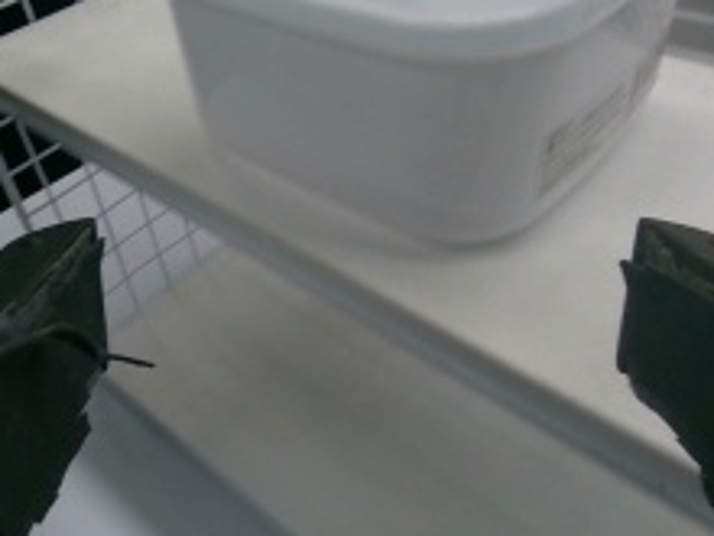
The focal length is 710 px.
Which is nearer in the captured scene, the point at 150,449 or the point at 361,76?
the point at 361,76

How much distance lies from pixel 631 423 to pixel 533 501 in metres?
0.205

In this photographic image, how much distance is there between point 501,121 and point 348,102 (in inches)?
1.40

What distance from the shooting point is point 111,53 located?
0.909 ft

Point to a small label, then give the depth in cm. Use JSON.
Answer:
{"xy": [589, 134], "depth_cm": 17.4}

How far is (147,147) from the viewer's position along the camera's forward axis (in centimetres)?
22.3

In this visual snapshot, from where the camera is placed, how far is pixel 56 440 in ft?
0.248

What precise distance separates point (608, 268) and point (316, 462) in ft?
0.709

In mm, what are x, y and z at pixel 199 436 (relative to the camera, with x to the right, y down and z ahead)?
(-81, 86, 363)

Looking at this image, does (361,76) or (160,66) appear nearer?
(361,76)

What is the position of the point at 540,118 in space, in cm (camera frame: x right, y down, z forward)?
(3.8, -3.2, 15.0)

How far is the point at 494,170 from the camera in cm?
15.7

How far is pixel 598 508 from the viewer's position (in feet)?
1.068

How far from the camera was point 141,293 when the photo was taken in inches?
17.84

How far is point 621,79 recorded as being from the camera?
0.175 m

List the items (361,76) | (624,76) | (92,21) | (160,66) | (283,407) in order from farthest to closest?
(283,407)
(92,21)
(160,66)
(624,76)
(361,76)

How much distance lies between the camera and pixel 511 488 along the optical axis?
0.334 m

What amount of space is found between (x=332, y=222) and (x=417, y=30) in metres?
0.067
